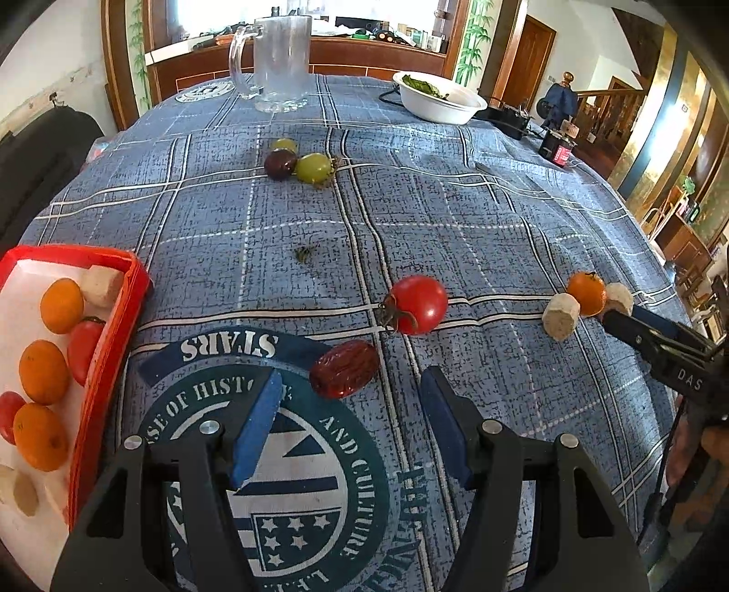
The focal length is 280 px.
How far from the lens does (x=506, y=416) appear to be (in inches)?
4.65

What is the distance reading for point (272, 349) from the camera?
0.129m

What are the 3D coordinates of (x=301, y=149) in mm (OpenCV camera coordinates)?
(-46, -141, 236)

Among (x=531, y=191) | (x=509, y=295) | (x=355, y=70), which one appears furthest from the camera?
(x=355, y=70)

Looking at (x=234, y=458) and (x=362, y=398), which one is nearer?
(x=234, y=458)

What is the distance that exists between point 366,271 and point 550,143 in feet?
1.522

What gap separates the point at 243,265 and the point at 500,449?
156mm

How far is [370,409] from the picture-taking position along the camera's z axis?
11.8 centimetres

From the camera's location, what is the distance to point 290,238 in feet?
0.563

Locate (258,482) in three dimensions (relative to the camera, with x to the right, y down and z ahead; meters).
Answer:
(-0.038, 0.077, 0.094)

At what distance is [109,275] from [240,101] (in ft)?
1.227

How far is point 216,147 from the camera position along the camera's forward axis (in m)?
0.217

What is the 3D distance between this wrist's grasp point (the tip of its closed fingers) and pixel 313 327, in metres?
0.028

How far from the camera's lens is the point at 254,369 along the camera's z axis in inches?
4.80

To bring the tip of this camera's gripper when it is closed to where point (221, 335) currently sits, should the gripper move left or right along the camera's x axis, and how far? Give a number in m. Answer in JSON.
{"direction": "left", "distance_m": 0.064}

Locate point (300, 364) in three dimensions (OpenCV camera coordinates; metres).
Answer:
(-0.023, 0.031, 0.127)

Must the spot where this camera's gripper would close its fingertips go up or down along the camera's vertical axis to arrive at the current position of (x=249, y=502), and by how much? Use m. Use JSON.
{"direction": "down", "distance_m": 0.050}

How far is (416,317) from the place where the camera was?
0.407 ft

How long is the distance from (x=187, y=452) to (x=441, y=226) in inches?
7.96

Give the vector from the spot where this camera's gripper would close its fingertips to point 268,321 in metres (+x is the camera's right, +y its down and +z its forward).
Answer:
(-0.041, -0.023, 0.006)

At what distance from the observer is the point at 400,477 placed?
0.101 meters

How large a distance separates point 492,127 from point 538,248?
1.029 feet

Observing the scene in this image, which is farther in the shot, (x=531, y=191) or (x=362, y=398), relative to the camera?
(x=531, y=191)

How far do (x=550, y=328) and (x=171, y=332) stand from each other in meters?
0.224

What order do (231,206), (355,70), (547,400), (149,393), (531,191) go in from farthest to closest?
(355,70), (531,191), (231,206), (547,400), (149,393)

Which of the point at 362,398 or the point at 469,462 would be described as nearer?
the point at 469,462

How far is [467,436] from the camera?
71mm
